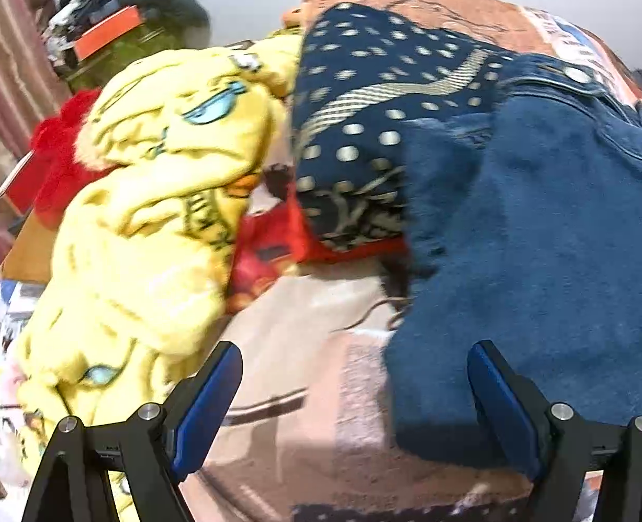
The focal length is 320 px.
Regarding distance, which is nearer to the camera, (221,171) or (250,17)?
(221,171)

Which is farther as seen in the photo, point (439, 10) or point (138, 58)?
point (138, 58)

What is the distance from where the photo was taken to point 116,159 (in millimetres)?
303

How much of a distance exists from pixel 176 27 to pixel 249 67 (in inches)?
51.50

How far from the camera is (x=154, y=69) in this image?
31.0 cm

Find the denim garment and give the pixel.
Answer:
(589, 257)

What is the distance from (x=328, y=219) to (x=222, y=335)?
0.112 metres

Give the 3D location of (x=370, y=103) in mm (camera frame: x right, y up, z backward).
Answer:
(26, 88, -163)

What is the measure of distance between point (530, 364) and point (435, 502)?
94mm

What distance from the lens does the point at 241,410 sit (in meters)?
0.175

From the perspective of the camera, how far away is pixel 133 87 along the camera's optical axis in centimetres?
29.4

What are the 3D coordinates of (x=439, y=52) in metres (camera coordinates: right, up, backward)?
(0.096, 0.179, -0.218)

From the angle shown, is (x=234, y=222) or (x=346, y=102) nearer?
(x=346, y=102)

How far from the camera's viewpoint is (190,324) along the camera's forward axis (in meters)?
0.198

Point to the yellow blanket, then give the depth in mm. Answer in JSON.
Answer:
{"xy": [155, 214], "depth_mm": 220}

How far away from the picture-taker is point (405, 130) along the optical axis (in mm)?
146

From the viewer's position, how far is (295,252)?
235 mm

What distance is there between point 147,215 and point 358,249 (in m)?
0.161

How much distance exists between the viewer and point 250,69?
0.296 m
